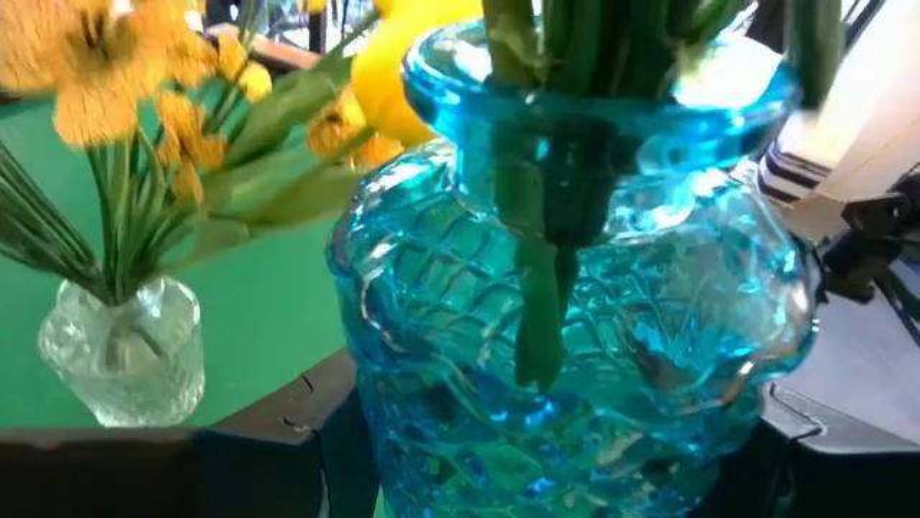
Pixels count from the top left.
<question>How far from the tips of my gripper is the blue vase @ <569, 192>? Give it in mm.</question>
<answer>60 mm</answer>
